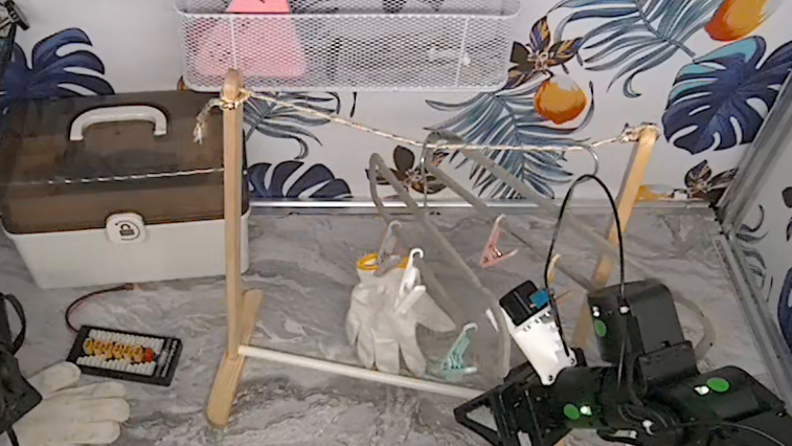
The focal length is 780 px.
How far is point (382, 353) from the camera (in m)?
1.00
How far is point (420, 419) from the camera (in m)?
1.00
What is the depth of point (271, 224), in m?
1.22
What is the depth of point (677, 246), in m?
1.19
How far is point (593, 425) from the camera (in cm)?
69.8
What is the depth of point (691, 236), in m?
1.21
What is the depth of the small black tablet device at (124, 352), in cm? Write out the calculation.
Actual size ≈ 14.6 cm
Edges: (70, 344), (178, 361)
Size in pixels = √((178 − 70)² + (361 − 344)²) = 109 px
Depth = focal length × actual size ÷ size in pixels = 780 × 14.6 ÷ 109 = 104.5 cm
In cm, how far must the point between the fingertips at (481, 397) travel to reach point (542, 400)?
10.6
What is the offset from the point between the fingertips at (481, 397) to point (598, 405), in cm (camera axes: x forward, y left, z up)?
-13.4, -7.4, 1.0
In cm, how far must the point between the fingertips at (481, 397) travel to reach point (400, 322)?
16.4
